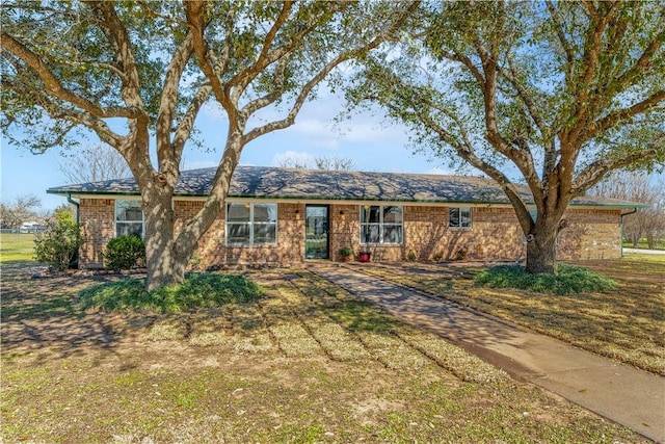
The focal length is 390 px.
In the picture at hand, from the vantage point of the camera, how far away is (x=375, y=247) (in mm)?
15633

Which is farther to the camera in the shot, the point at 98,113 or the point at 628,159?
the point at 628,159

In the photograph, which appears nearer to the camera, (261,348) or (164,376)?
(164,376)

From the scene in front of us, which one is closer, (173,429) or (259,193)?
(173,429)

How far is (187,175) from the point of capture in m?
15.2

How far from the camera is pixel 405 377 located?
425 cm

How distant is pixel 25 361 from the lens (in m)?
4.65

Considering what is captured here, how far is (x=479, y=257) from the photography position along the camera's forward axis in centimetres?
1667

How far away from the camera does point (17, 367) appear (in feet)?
14.6

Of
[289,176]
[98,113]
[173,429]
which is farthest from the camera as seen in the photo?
[289,176]

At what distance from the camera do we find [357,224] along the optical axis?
15445mm

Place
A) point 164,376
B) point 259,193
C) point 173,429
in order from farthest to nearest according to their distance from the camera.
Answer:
point 259,193 > point 164,376 > point 173,429

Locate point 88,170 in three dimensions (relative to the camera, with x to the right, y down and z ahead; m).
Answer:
(-18.62, -3.97, 29.98)

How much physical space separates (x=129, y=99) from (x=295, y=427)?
7.22 meters

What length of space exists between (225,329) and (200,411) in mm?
2643

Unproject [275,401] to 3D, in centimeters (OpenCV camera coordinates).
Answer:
(-53, 168, 366)

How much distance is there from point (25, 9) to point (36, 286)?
625 centimetres

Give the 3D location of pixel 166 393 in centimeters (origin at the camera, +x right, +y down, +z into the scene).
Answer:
(-160, 166, 379)

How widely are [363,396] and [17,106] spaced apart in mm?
8262

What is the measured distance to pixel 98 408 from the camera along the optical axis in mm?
3500

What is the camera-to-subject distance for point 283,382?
4.11 meters

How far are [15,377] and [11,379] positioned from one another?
0.03 meters

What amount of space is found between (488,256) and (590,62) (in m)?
11.1
